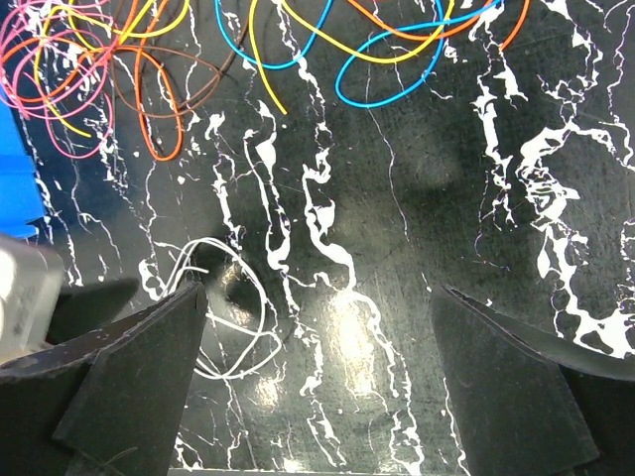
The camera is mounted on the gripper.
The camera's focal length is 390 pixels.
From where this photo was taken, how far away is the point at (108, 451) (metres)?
~0.081 metres
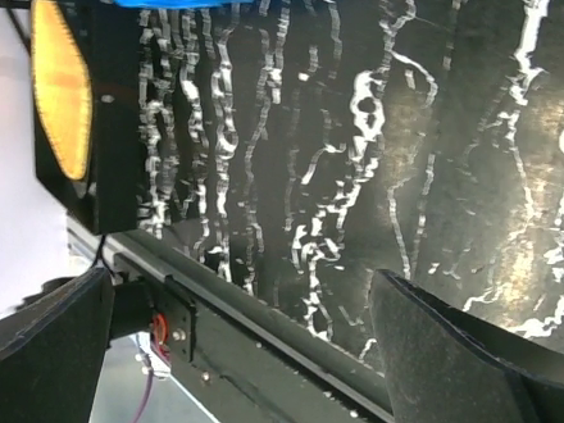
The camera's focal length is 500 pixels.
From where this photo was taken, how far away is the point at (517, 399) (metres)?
~0.071 metres
